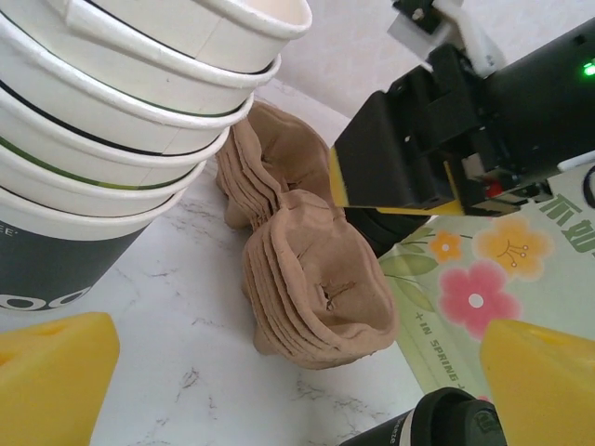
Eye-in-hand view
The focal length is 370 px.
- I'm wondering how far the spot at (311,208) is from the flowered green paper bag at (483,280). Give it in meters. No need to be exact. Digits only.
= 0.16
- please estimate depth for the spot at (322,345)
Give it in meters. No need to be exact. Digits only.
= 0.21
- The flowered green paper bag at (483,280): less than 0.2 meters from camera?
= no
